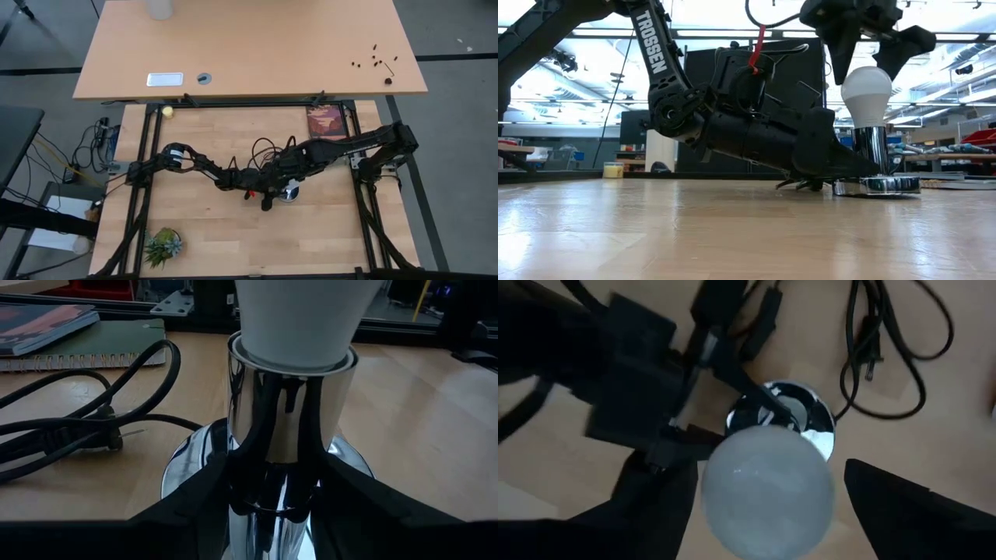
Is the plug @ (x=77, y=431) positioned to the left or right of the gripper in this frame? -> Left
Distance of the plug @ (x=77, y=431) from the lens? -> Roughly 16.3 centimeters
